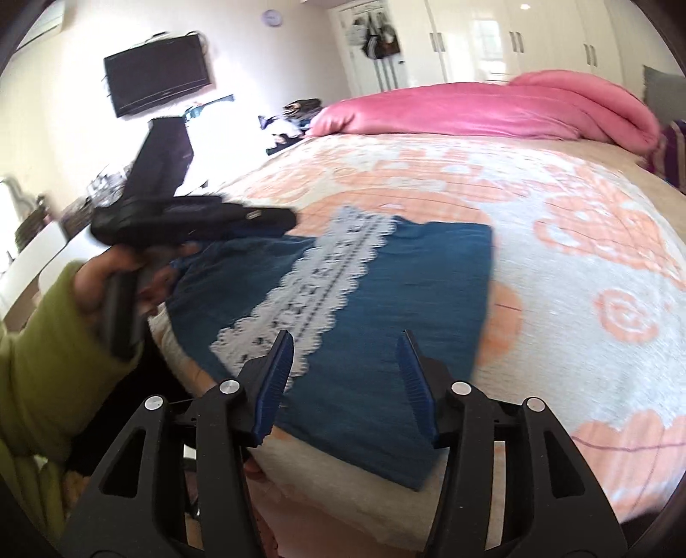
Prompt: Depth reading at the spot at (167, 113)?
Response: It's about 49.2 inches away.

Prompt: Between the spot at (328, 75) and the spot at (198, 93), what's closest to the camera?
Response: The spot at (198, 93) is the nearer one.

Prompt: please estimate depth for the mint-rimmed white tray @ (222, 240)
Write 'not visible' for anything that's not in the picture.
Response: not visible

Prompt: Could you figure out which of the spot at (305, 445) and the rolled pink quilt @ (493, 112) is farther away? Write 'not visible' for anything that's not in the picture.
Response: That's the rolled pink quilt @ (493, 112).

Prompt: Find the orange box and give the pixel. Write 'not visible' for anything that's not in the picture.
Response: not visible

